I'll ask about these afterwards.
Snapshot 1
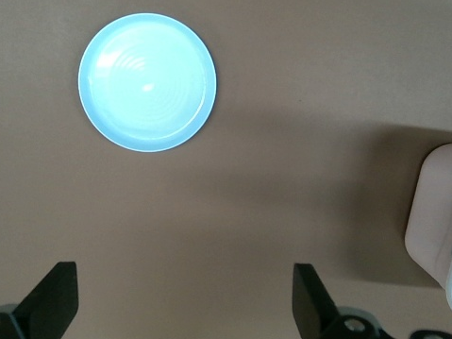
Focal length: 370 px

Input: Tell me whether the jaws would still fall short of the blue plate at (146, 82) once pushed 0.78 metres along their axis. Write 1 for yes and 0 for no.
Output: 0
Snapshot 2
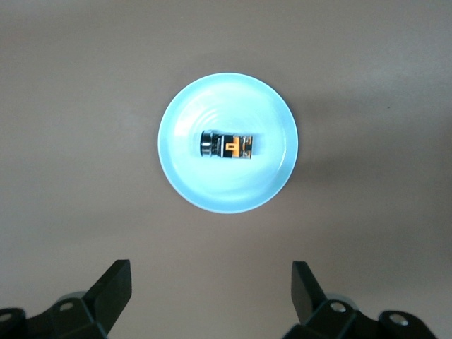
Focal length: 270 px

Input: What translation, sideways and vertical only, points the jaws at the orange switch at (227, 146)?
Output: right 0.009 metres and up 0.079 metres
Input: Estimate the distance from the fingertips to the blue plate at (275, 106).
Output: 0.252 metres
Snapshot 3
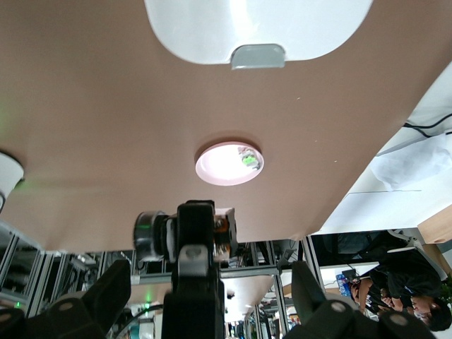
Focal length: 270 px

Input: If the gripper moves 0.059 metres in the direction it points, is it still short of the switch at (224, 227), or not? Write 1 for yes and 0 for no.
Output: 1
